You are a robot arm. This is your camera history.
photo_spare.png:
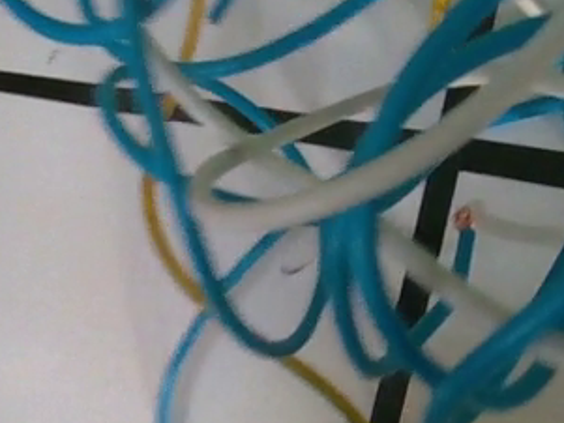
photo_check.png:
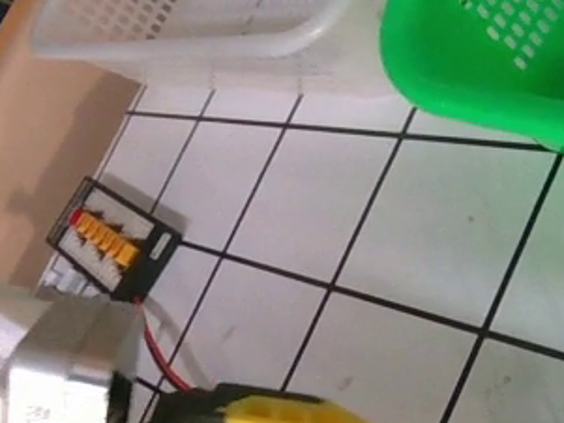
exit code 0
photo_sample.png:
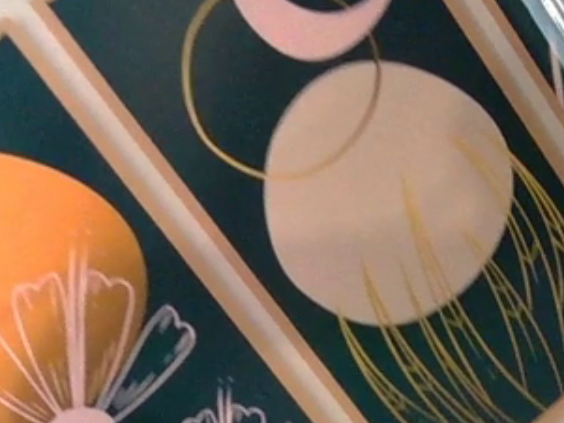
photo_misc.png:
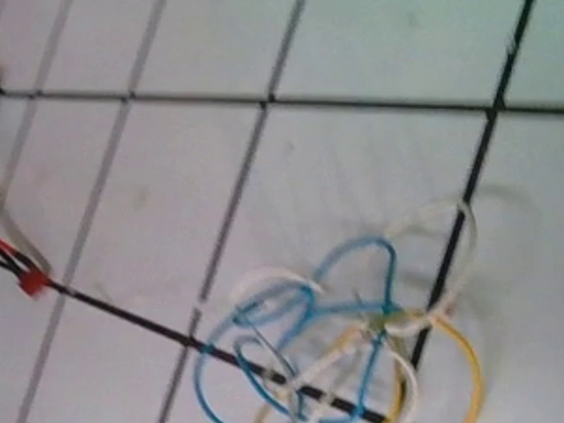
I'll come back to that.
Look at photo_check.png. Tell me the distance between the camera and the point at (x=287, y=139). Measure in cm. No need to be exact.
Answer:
51
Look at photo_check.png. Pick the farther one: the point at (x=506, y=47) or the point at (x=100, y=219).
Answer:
point at (x=100, y=219)
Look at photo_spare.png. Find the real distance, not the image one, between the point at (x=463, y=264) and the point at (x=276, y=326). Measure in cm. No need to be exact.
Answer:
3
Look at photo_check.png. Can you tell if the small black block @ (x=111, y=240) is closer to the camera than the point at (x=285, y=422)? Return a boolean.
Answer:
False
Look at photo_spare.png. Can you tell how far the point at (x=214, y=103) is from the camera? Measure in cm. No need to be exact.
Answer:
11
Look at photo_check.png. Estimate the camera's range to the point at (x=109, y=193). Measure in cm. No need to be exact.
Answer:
59
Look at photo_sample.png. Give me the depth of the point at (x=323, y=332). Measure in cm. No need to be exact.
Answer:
71
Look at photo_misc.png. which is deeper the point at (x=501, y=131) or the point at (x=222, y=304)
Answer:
point at (x=222, y=304)
